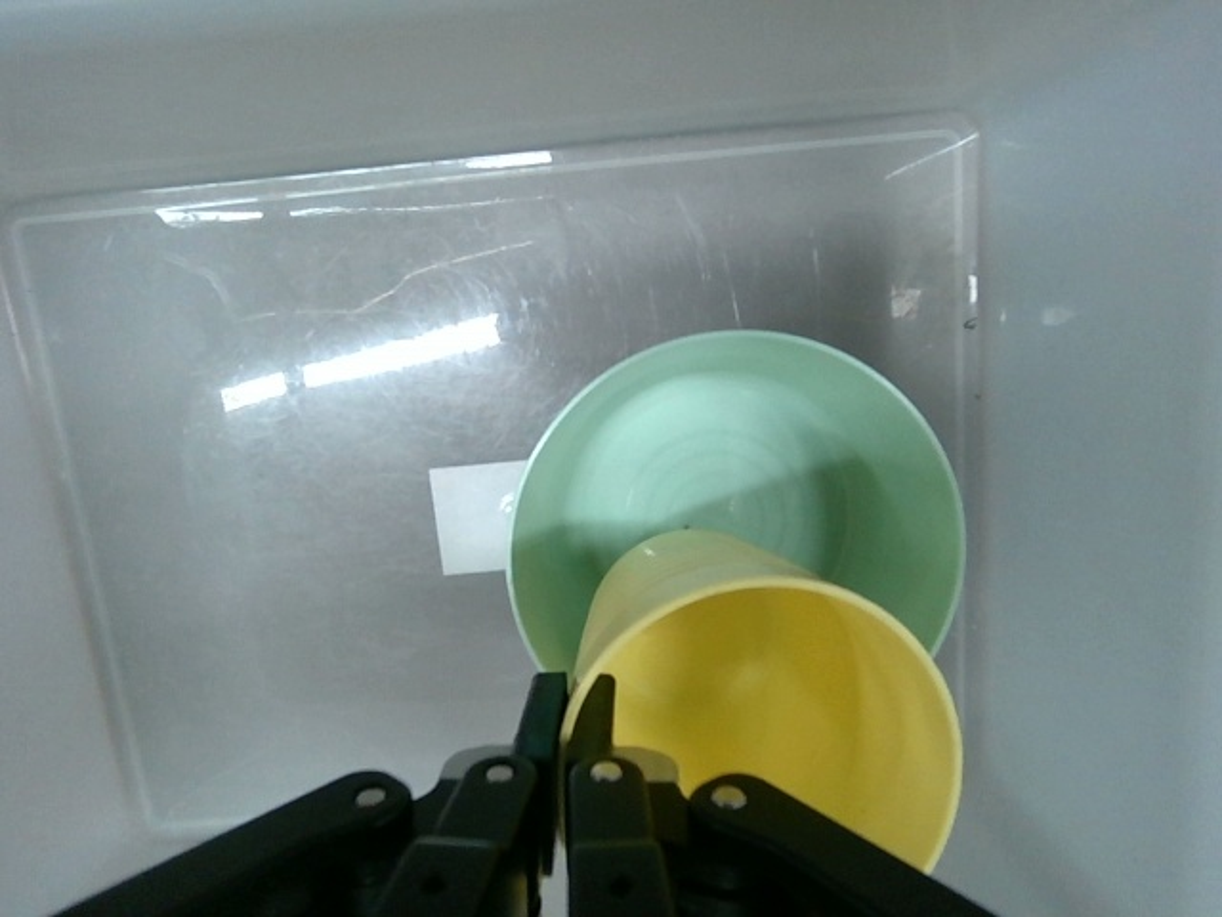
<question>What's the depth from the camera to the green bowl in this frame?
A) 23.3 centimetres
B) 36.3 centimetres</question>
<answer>A</answer>
